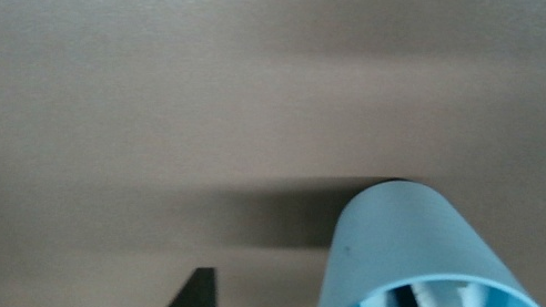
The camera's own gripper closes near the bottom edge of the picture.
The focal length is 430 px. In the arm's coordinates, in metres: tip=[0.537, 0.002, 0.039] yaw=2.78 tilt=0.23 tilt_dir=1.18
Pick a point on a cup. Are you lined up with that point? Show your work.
Cup: pixel (413, 237)
Going straight down, the gripper lands at: (306, 243)
Gap right in the image ≈ 0.039 m
Gap up in the image ≈ 0.036 m
Image right, in the arm's axes = (cos(yaw), sin(yaw)) = (cos(2.78), sin(2.78)) = (-0.935, 0.354)
Image up, in the arm's axes = (-sin(yaw), cos(yaw)) = (-0.354, -0.935)
Move = gap right · image right + gap up · image up = 0.039 · (-0.935, 0.354) + 0.036 · (-0.354, -0.935) = (-0.049, -0.020) m
Target = tip + move = (0.537, 0.002) + (-0.049, -0.020) = (0.488, -0.018) m
Length of the move = √((-0.049)² + (-0.020)²) = 0.053 m
Lined up (within 0.02 m)? 0.053 ≥ 0.02, so no
